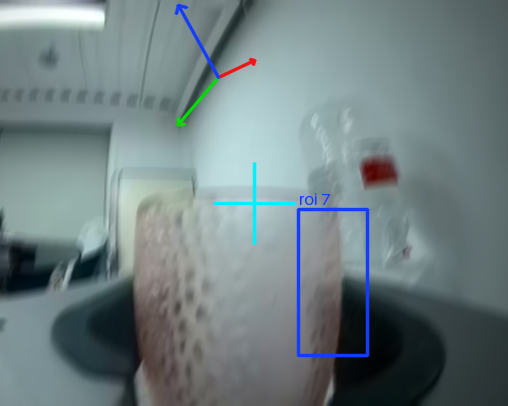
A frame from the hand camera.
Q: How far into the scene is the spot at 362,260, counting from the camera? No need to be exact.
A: 0.48 meters.
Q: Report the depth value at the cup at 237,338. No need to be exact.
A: 0.06 meters.
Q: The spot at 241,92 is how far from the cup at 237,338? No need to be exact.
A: 1.61 meters.
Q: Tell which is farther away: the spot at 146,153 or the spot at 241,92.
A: The spot at 146,153.
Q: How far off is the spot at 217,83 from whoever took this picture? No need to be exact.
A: 1.78 meters.
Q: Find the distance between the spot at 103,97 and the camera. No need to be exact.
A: 2.01 meters.
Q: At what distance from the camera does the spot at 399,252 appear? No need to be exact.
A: 0.48 meters.
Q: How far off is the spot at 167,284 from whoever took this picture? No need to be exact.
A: 0.07 meters.
